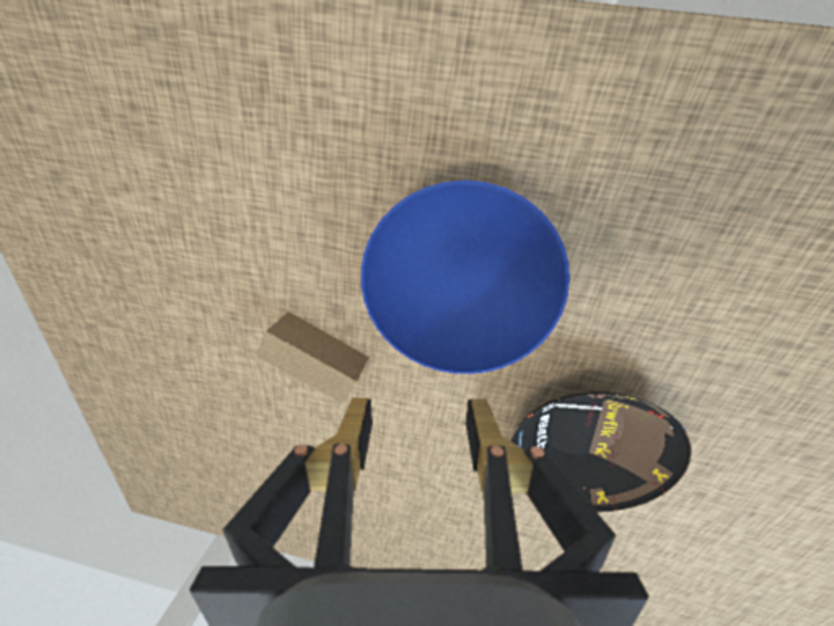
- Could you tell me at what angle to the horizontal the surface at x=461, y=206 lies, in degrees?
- 40°.
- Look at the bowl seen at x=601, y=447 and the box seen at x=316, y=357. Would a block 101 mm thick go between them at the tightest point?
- Yes.
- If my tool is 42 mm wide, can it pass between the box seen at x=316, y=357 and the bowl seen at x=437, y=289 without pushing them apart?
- Yes.
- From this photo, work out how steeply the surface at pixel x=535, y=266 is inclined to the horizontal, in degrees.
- 42°.
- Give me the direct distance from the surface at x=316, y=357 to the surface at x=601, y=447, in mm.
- 362 mm.
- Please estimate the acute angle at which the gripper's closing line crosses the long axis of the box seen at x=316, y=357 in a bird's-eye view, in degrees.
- 29°.
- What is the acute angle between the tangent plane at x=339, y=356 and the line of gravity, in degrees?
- 0°.
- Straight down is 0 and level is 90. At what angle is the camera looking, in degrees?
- 29°.
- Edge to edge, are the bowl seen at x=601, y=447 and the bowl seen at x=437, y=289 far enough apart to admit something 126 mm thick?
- No.
